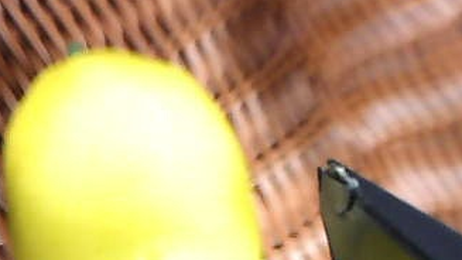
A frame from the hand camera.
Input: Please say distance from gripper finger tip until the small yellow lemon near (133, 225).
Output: 1.3 centimeters.
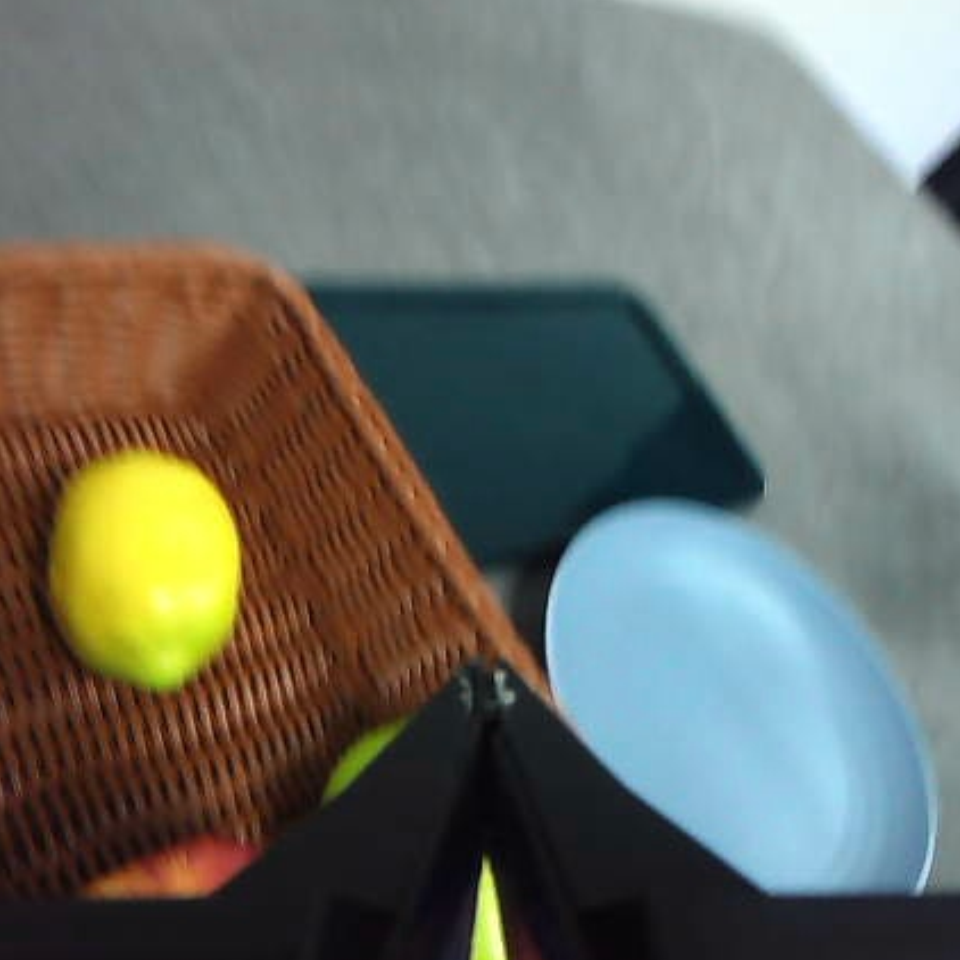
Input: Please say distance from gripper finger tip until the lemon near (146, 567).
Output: 19.4 centimeters.
